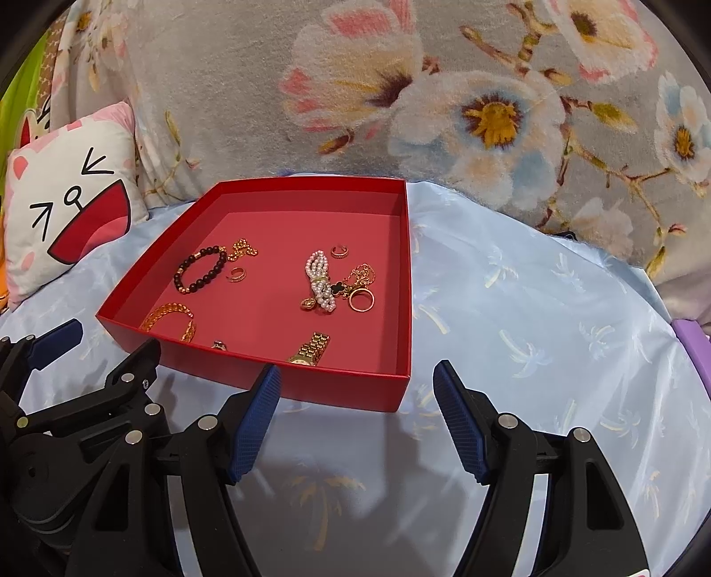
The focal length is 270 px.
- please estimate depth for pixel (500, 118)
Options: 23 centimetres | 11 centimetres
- 23 centimetres
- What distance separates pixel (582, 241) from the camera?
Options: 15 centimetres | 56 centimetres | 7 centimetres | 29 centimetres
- 29 centimetres
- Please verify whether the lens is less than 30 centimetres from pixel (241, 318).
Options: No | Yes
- Yes
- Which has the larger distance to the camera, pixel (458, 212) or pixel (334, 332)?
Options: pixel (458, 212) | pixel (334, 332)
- pixel (458, 212)
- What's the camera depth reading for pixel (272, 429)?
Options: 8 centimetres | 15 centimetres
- 15 centimetres
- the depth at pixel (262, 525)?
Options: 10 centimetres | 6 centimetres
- 10 centimetres
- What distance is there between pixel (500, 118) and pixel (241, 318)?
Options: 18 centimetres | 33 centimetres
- 33 centimetres
